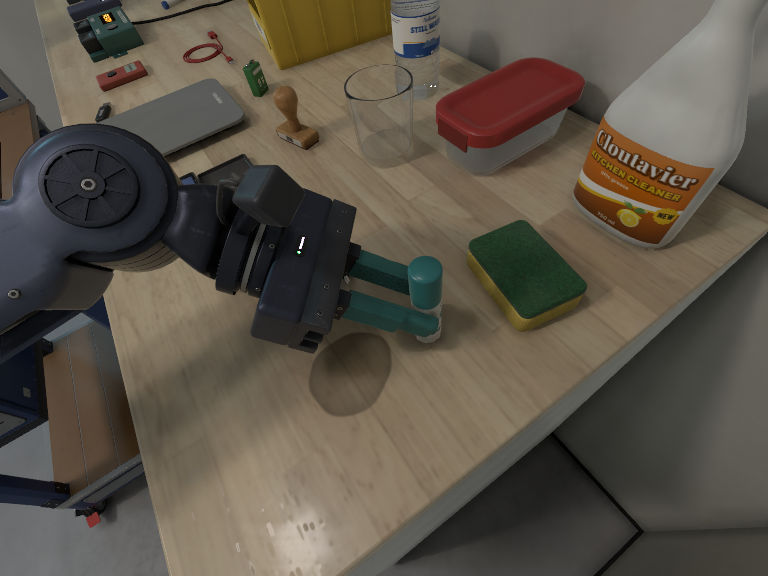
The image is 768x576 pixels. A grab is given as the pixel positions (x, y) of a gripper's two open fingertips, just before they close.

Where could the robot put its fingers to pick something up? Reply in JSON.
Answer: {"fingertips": [[345, 125], [420, 114]]}

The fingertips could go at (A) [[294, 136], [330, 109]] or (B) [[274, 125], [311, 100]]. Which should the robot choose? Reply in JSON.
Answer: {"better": "B", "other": "misses"}

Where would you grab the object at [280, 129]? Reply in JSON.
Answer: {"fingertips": [[275, 120], [300, 102]]}

